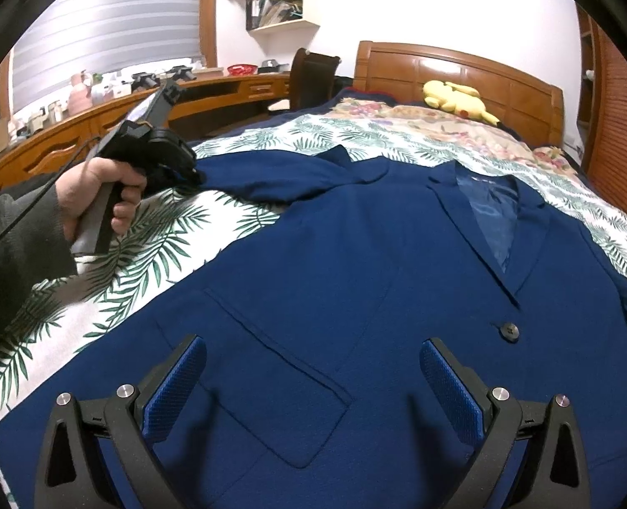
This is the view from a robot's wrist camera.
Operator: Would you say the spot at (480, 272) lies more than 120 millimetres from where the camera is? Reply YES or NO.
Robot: YES
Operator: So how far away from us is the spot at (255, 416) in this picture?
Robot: 108 millimetres
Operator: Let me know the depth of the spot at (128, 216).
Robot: 209 millimetres
